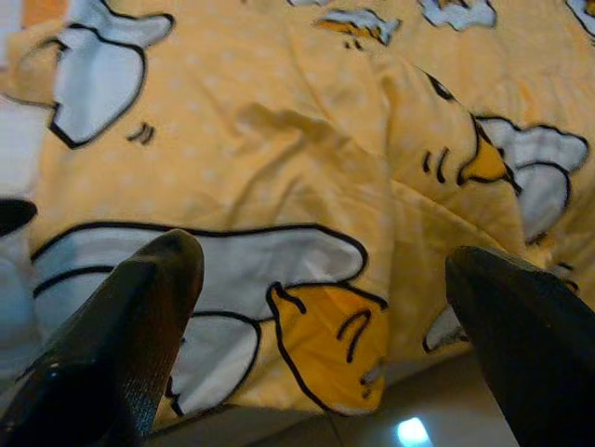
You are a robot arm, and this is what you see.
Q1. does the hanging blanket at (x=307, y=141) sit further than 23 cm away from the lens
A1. yes

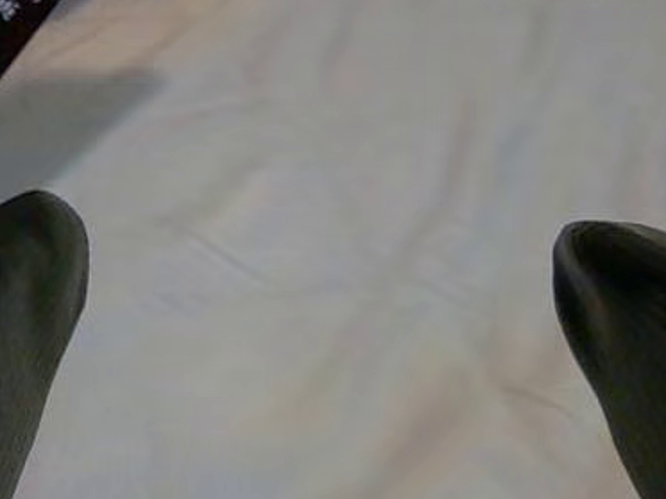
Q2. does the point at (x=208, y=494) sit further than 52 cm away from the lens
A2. no

